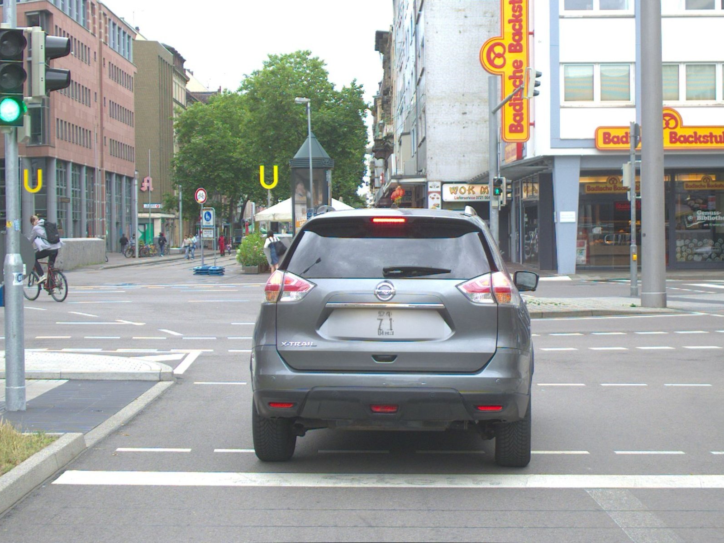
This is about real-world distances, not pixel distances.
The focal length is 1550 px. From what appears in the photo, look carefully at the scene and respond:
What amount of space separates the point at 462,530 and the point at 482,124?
55.5 metres

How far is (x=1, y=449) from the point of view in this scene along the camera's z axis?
31.4ft

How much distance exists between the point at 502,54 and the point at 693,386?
35.9 meters

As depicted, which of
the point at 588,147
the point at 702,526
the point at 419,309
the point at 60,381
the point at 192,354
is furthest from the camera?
the point at 588,147

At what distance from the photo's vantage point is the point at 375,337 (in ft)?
30.0

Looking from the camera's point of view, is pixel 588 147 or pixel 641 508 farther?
pixel 588 147

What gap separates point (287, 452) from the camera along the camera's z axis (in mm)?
9766

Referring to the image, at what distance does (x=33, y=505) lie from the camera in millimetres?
8587

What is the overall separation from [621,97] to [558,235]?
6312mm

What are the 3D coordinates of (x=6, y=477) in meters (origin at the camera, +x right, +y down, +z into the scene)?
(-2.08, 1.19, 9.07)

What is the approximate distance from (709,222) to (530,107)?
23.9 feet

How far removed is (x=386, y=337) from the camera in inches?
360

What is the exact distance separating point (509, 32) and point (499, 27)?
0.45m

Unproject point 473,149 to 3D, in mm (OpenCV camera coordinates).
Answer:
(4527, -4947, 63035)

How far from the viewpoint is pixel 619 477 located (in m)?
9.98

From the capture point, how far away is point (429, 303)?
9095mm

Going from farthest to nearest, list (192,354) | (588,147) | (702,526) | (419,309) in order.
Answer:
(588,147) > (192,354) > (419,309) > (702,526)

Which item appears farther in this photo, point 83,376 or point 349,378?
point 83,376

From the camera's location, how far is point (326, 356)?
30.0 feet

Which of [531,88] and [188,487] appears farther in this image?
[531,88]

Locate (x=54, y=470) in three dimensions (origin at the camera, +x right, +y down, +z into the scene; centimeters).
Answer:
(-186, 120, 943)

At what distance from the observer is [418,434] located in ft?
31.0

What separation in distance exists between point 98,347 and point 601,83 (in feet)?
104
